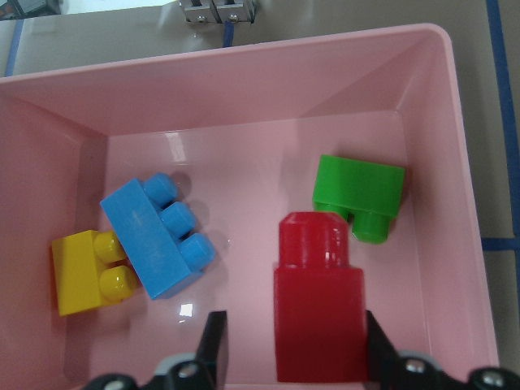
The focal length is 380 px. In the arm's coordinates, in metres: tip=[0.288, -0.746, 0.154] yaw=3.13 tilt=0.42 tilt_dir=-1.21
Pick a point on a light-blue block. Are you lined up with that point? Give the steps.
Light-blue block: pixel (150, 225)
Spot straight below the gripper: (289, 330)
Offset right in the picture ≈ -0.121 m
Offset up in the picture ≈ 0.075 m
Picture right, in the arm's axes = (cos(yaw), sin(yaw)) = (cos(3.13), sin(3.13)) = (-1.000, 0.012)
Picture up, in the arm's axes = (-sin(yaw), cos(yaw)) = (-0.012, -1.000)
Move = offset right * picture right + offset up * picture up = -0.121 * (-1.000, 0.012) + 0.075 * (-0.012, -1.000) = (0.120, -0.076) m
Goal = tip + move = (0.288, -0.746) + (0.120, -0.076) = (0.408, -0.822) m
Length of the move = sqrt(0.120^2 + (-0.076)^2) = 0.142 m
Lined up (within 0.02 m)? 0.142 >= 0.02, so no
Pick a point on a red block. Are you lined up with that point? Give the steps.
Red block: pixel (320, 317)
Spot straight below the gripper: (289, 330)
Offset right in the picture ≈ 0.014 m
Offset up in the picture ≈ 0.006 m
Picture right, in the arm's axes = (cos(yaw), sin(yaw)) = (cos(3.13), sin(3.13)) = (-1.000, 0.012)
Picture up, in the arm's axes = (-sin(yaw), cos(yaw)) = (-0.012, -1.000)
Move = offset right * picture right + offset up * picture up = 0.014 * (-1.000, 0.012) + 0.006 * (-0.012, -1.000) = (-0.014, -0.006) m
Goal = tip + move = (0.288, -0.746) + (-0.014, -0.006) = (0.274, -0.752) m
Length of the move = sqrt((-0.014)^2 + (-0.006)^2) = 0.015 m
Lined up (within 0.02 m)? 0.015 < 0.02, so yes
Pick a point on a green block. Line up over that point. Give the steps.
Green block: pixel (363, 190)
Spot straight below the gripper: (289, 330)
Offset right in the picture ≈ 0.048 m
Offset up in the picture ≈ 0.091 m
Picture right, in the arm's axes = (cos(yaw), sin(yaw)) = (cos(3.13), sin(3.13)) = (-1.000, 0.012)
Picture up, in the arm's axes = (-sin(yaw), cos(yaw)) = (-0.012, -1.000)
Move = offset right * picture right + offset up * picture up = 0.048 * (-1.000, 0.012) + 0.091 * (-0.012, -1.000) = (-0.049, -0.090) m
Goal = tip + move = (0.288, -0.746) + (-0.049, -0.090) = (0.239, -0.836) m
Length of the move = sqrt((-0.049)^2 + (-0.090)^2) = 0.102 m
Already lined up (within 0.02 m)? 0.102 >= 0.02, so no
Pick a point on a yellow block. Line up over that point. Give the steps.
Yellow block: pixel (89, 282)
Spot straight below the gripper: (289, 330)
Offset right in the picture ≈ -0.173 m
Offset up in the picture ≈ 0.031 m
Picture right, in the arm's axes = (cos(yaw), sin(yaw)) = (cos(3.13), sin(3.13)) = (-1.000, 0.012)
Picture up, in the arm's axes = (-sin(yaw), cos(yaw)) = (-0.012, -1.000)
Move = offset right * picture right + offset up * picture up = -0.173 * (-1.000, 0.012) + 0.031 * (-0.012, -1.000) = (0.173, -0.033) m
Goal = tip + move = (0.288, -0.746) + (0.173, -0.033) = (0.461, -0.779) m
Length of the move = sqrt(0.173^2 + (-0.033)^2) = 0.176 m
Already lined up (within 0.02 m)? 0.176 >= 0.02, so no
